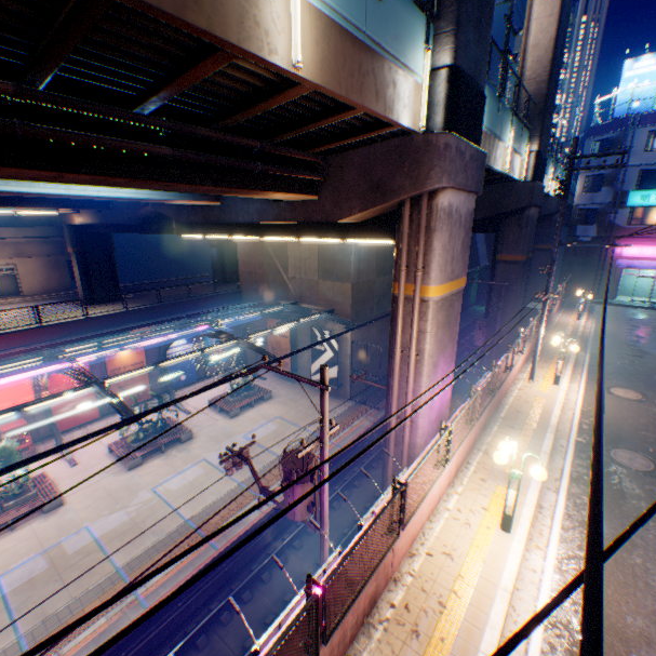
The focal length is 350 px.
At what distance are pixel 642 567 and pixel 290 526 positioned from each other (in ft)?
45.2

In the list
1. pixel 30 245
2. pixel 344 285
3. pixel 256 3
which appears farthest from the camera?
pixel 30 245

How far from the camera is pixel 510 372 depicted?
14.9 m

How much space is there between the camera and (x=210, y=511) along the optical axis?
638 inches

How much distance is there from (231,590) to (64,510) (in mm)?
9104

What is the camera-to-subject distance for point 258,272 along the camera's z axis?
97.5 ft

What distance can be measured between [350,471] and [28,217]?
133ft

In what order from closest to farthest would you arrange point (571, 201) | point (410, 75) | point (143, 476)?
point (410, 75)
point (143, 476)
point (571, 201)

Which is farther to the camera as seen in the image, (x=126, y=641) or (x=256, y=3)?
(x=126, y=641)

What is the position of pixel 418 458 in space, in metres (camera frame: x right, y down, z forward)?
(2.62, 3.78, 10.02)

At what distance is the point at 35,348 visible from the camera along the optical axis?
19.0 metres

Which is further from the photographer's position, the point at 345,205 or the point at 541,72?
the point at 541,72

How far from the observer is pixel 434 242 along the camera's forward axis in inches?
407

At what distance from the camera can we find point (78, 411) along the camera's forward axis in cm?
2246

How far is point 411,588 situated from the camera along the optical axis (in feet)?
22.6

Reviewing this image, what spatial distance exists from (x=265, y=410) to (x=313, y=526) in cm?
1663

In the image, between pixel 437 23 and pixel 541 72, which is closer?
pixel 437 23

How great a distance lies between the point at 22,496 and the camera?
620 inches

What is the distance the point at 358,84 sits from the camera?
23.4 ft

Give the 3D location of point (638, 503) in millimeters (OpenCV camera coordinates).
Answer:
(8275, 4681, 9359)

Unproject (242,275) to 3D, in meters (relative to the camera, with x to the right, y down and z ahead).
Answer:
(-7.73, -4.76, 31.11)

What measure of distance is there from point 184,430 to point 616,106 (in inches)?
1741

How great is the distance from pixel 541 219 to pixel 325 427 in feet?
108
